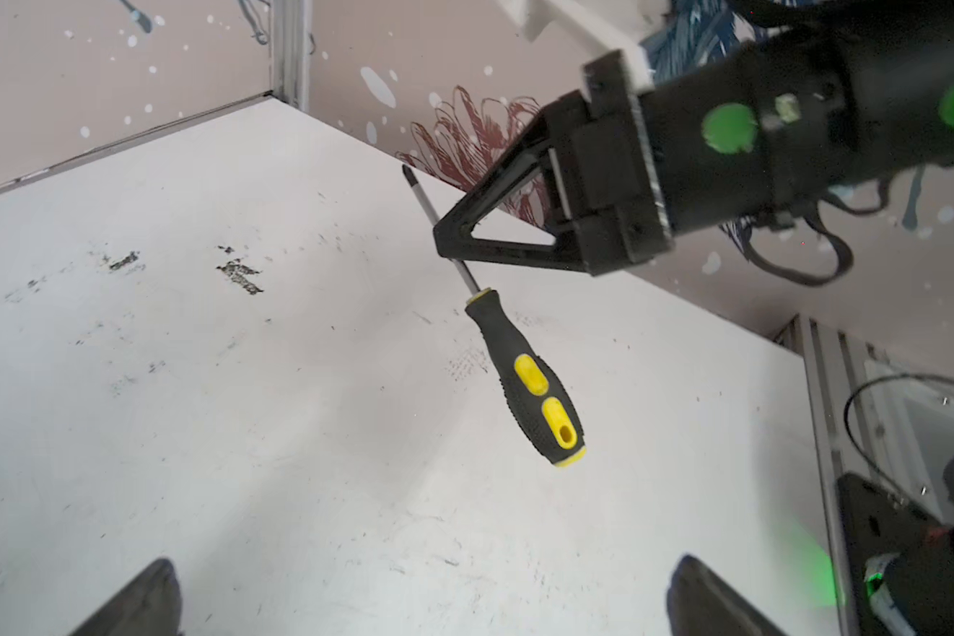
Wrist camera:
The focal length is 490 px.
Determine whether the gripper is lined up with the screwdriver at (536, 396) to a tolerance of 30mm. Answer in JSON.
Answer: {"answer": false}
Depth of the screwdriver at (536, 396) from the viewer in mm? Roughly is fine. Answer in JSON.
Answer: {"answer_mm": 218}
